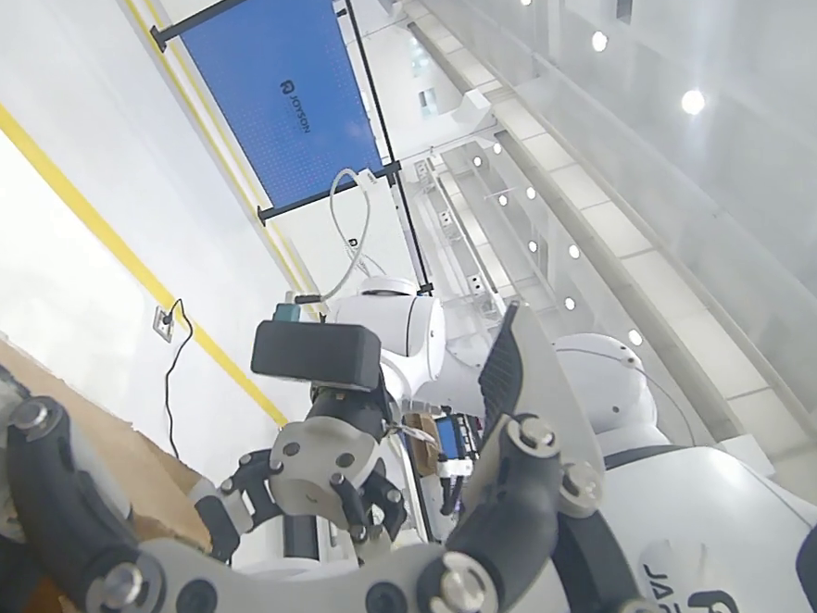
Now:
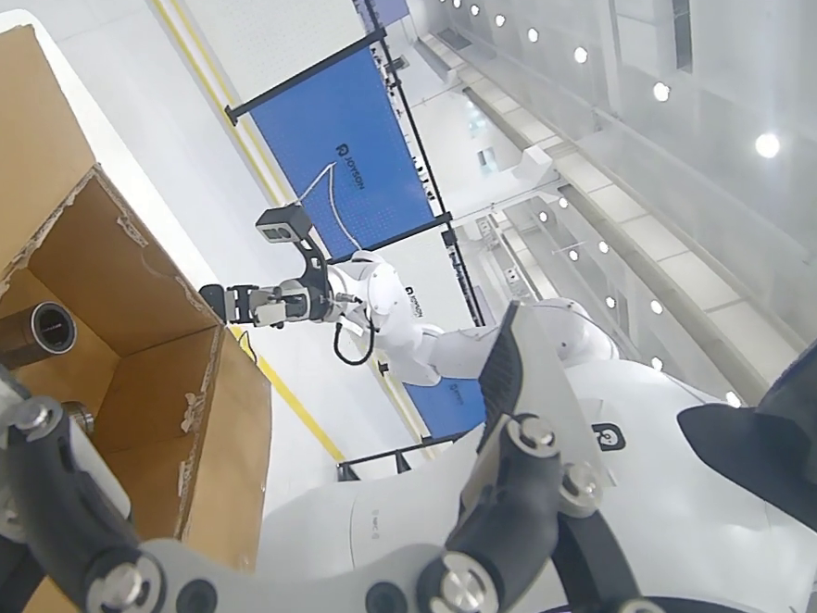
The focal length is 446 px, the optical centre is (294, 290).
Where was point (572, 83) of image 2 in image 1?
[515, 26]
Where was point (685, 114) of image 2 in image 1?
[620, 65]
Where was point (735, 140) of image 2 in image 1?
[662, 94]
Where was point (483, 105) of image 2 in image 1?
[426, 42]
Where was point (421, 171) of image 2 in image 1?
[368, 111]
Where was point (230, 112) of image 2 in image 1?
[156, 35]
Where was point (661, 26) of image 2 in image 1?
out of view
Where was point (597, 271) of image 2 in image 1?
[523, 216]
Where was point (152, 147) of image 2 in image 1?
[55, 76]
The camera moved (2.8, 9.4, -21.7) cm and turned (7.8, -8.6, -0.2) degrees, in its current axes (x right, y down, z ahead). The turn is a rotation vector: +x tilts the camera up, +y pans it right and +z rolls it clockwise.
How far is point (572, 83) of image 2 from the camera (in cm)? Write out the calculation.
Match in image 1: (515, 26)
Lens distortion: too large to triangulate
Depth ≈ 602.5 cm
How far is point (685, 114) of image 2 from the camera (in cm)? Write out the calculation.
Match in image 1: (620, 65)
Lens distortion: too large to triangulate
Depth ≈ 474.8 cm
